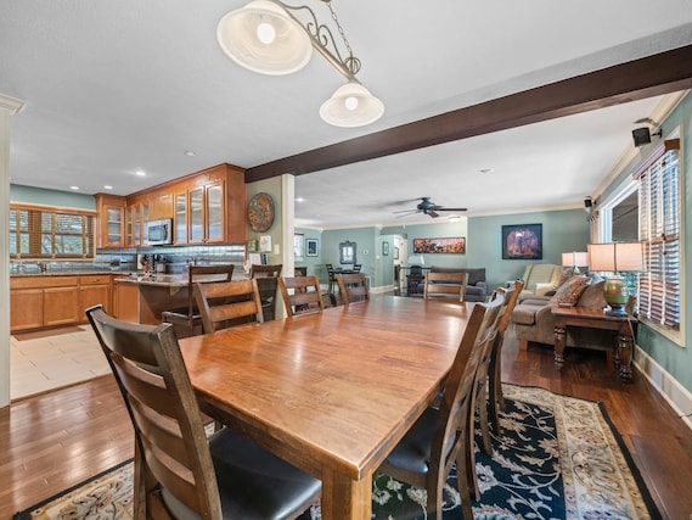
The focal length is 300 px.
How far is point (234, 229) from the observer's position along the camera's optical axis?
12.6ft

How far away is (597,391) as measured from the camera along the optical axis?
2.57 meters

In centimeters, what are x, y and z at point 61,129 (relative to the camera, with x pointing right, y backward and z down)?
(-261, -264, -119)

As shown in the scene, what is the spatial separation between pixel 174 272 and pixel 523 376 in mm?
5104

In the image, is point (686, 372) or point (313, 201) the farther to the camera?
point (313, 201)

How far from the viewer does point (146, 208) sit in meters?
4.95

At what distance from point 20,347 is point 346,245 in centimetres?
829

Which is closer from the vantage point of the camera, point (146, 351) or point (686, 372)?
point (146, 351)

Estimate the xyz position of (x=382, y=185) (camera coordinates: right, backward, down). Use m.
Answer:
(0.58, -5.05, -1.22)

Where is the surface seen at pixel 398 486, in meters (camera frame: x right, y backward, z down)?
(0.24, -1.47, 1.08)

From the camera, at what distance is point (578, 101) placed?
6.78 ft

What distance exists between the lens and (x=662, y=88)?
75.3 inches

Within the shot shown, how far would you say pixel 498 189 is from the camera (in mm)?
5321

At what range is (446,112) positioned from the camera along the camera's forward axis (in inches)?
99.3

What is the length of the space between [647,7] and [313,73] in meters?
1.69

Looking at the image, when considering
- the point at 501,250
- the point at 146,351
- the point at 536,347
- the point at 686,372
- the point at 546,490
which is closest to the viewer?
the point at 146,351

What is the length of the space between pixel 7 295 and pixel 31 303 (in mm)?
2739

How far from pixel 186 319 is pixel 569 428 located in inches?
115

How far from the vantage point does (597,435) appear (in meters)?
1.92

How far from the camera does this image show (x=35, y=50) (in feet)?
5.36

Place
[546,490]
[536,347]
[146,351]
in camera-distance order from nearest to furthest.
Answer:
[146,351] → [546,490] → [536,347]

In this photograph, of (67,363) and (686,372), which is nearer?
(686,372)

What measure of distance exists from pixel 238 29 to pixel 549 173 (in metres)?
4.64
